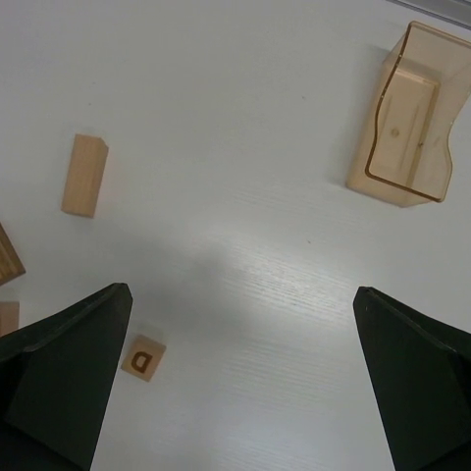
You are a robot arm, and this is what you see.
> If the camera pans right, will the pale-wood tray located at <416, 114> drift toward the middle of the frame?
Yes.
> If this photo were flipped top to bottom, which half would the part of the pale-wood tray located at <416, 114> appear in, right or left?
Right.
